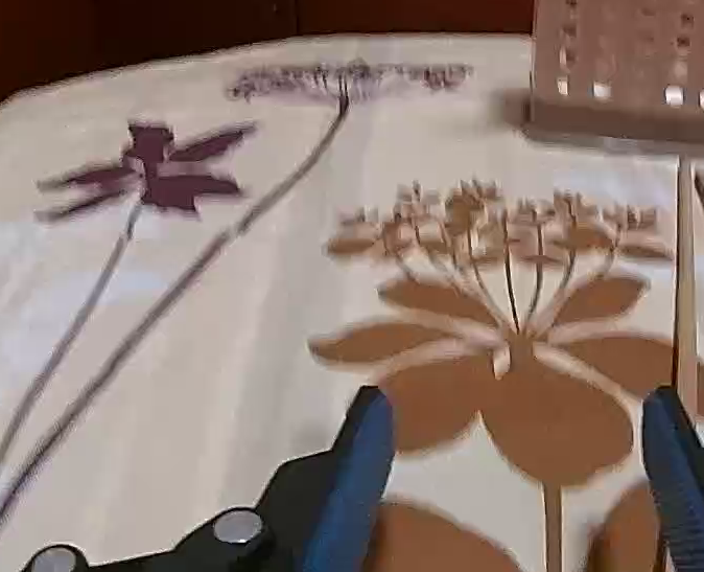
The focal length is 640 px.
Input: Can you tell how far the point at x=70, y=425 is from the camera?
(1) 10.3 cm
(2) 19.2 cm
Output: 2
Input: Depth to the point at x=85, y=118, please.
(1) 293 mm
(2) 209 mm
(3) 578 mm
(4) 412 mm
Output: 4
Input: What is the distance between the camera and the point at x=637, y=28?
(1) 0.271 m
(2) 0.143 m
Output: 1
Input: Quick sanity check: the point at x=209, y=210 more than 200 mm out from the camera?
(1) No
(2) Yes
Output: 2
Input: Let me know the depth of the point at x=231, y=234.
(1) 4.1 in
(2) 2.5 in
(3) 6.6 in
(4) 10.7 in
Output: 4
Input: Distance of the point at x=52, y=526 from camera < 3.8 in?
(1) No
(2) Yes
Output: 1
